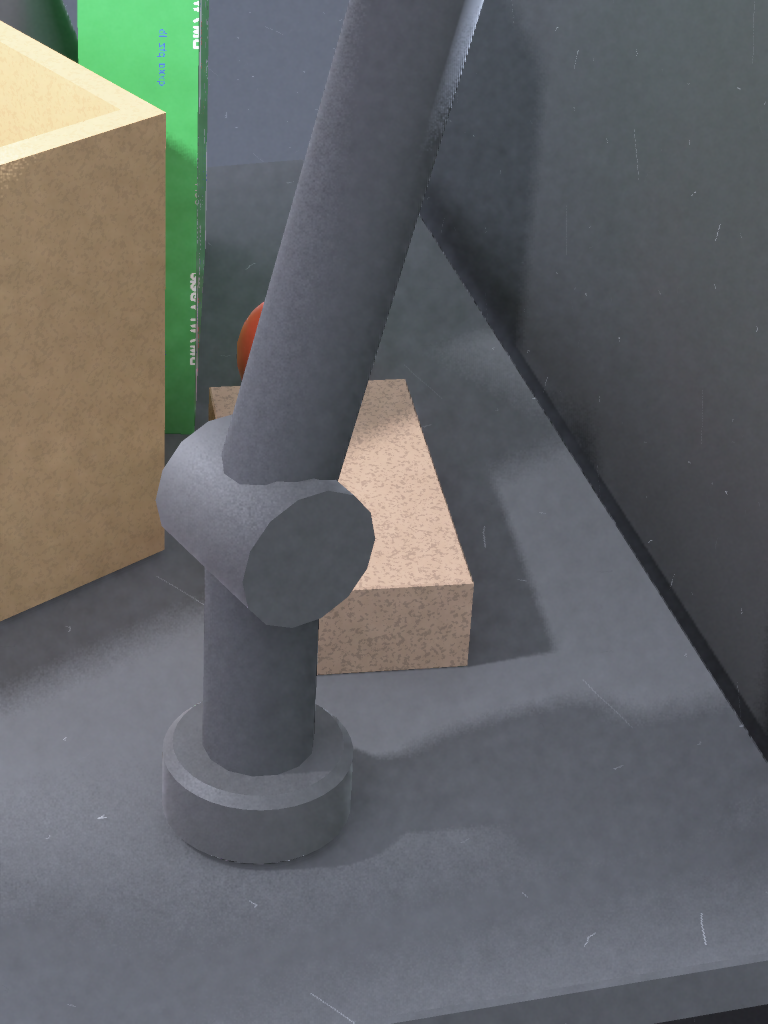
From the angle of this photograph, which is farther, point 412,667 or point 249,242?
point 249,242

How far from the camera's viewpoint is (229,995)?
3.231ft

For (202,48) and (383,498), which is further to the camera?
(202,48)

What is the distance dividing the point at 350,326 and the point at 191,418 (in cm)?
37.2

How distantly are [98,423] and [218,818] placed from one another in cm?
21.0

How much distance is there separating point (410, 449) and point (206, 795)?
0.253m

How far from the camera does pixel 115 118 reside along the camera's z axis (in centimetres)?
109.6

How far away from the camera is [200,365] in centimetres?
137.1

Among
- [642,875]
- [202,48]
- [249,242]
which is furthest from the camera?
[249,242]

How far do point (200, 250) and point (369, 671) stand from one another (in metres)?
0.296

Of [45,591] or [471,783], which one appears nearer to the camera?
[471,783]

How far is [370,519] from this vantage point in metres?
0.985

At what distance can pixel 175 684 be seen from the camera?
1.143m

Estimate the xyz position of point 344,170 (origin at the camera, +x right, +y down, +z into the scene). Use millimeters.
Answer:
(-14, -119, 922)

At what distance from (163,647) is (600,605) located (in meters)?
0.201

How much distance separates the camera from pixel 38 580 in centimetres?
117.6

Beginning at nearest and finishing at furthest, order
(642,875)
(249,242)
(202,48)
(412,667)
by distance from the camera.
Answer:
(642,875), (412,667), (202,48), (249,242)

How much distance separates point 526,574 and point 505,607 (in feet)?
0.096

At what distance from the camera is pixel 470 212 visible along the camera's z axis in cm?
149.6

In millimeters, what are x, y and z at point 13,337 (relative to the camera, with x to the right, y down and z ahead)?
(-154, -72, 1101)

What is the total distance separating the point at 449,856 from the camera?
1057 millimetres

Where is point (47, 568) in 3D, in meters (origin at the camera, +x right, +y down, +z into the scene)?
(-0.149, 0.025, 1.176)

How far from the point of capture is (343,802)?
41.50 inches
